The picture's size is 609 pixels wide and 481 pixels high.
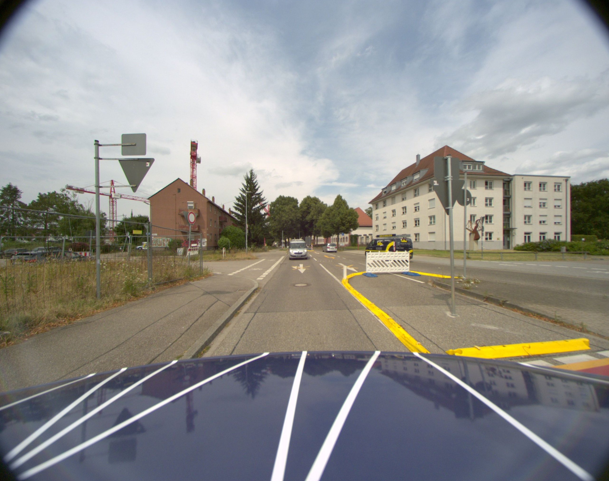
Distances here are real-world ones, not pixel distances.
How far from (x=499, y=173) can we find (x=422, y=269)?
110 ft

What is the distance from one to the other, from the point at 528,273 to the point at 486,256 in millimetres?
11973

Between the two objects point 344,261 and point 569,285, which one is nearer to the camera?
point 569,285

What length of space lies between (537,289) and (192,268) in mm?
13057

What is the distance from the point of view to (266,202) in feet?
169

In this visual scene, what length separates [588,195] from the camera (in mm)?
55277

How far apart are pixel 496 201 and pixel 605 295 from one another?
3562cm

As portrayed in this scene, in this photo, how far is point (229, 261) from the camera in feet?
67.3

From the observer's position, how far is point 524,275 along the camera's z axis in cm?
1040

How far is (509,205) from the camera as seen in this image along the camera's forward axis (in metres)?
35.4

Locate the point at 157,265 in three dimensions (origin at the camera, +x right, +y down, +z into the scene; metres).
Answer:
(-4.69, 0.81, 6.88)

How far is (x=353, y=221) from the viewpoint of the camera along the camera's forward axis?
4162 cm

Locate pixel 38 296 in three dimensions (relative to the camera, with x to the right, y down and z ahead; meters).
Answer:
(-5.01, 1.06, 4.07)

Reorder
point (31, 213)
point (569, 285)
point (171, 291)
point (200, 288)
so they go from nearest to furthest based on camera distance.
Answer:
point (171, 291), point (200, 288), point (569, 285), point (31, 213)

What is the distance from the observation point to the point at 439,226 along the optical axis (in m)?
33.5

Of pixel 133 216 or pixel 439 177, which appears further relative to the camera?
pixel 133 216

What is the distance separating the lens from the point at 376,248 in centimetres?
1925

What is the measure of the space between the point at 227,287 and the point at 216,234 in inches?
1594

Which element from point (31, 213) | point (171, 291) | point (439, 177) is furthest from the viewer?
point (31, 213)

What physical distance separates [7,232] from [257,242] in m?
76.3

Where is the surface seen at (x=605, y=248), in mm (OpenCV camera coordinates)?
(35643, 918, 25490)

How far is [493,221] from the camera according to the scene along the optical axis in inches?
1345

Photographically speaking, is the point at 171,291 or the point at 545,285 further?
the point at 545,285
